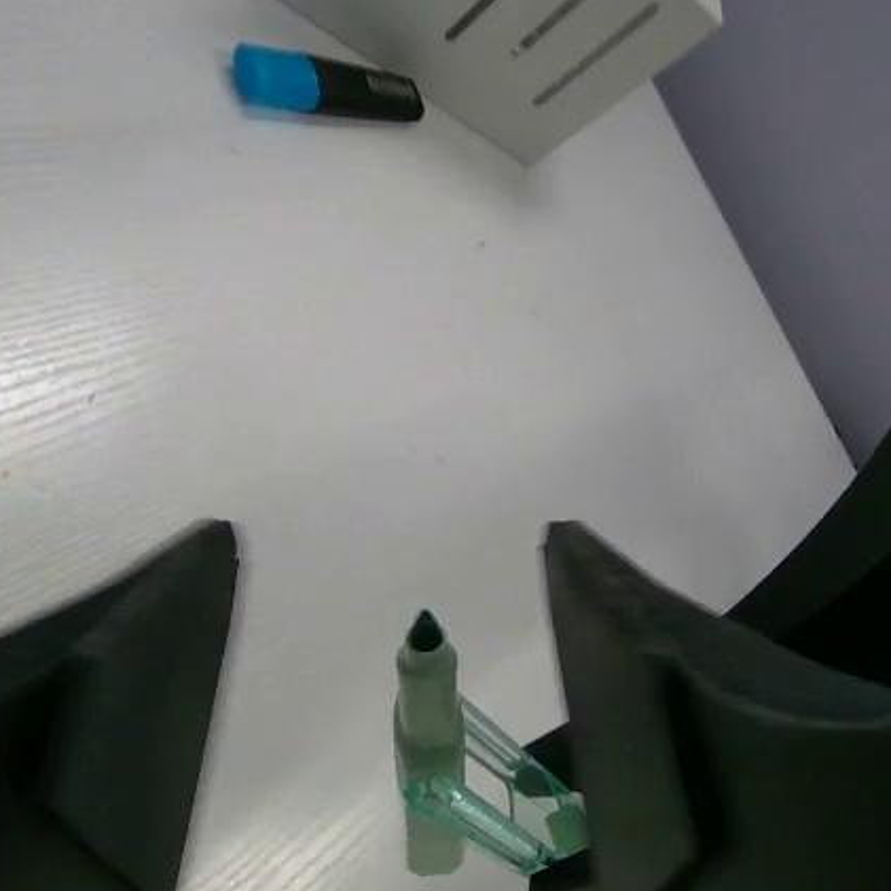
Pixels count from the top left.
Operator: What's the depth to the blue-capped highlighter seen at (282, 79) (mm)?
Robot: Around 344 millimeters
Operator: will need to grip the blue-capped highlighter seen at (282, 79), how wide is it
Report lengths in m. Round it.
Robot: Around 0.02 meters
